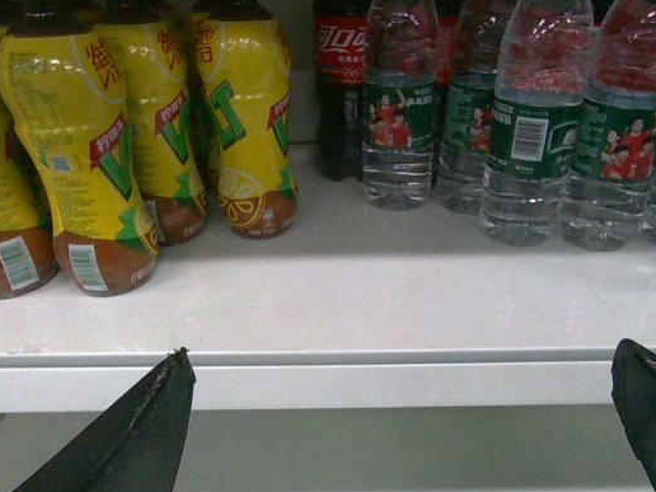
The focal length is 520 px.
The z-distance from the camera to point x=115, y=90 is 12.3 inches.
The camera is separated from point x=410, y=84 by 16.3 inches.
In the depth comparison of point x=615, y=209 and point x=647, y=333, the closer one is point x=647, y=333.
